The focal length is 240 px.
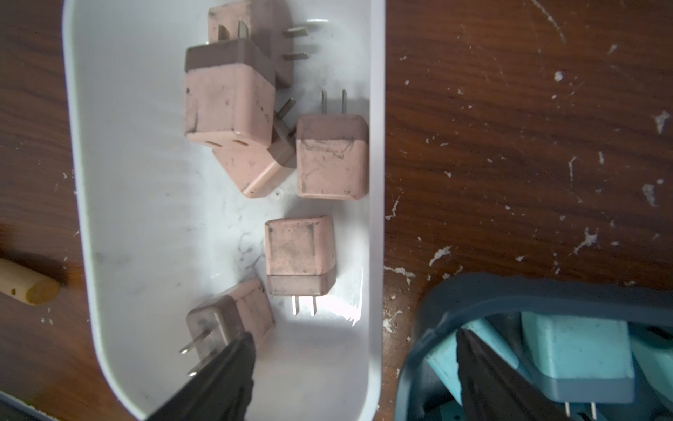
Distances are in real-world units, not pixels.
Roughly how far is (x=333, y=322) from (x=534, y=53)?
206 millimetres

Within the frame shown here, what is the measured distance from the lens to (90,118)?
12.6 centimetres

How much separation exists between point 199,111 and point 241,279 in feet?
0.379

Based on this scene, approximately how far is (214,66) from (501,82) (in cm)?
16.3

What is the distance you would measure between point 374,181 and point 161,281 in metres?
0.157

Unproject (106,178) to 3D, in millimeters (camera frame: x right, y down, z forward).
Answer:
(-132, -18, 132)

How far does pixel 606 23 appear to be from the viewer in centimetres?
13.1

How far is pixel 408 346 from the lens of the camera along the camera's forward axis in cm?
16.7

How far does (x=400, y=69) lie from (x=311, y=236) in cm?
11.5

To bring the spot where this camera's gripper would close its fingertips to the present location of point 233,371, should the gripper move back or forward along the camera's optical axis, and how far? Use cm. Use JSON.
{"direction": "back", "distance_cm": 1.8}

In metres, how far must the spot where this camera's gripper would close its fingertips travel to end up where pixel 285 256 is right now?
0.070

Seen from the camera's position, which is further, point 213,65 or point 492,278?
point 492,278

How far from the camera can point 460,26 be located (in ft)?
0.475

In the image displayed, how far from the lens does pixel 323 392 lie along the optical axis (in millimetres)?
147

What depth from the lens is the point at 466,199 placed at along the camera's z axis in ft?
0.499

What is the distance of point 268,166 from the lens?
143 millimetres

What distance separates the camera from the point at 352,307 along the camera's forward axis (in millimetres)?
171

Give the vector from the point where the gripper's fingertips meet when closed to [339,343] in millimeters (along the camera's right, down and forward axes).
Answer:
(-6, 41, 81)

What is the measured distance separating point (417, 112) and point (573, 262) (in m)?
0.128

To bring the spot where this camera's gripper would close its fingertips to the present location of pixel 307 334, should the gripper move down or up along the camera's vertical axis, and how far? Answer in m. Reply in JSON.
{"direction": "down", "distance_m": 0.035}

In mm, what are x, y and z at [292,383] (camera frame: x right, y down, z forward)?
(-33, 105, 155)

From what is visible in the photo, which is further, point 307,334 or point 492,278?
point 307,334

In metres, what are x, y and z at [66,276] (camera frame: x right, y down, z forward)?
(-0.266, 0.059, 0.228)

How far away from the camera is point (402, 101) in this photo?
0.506 ft
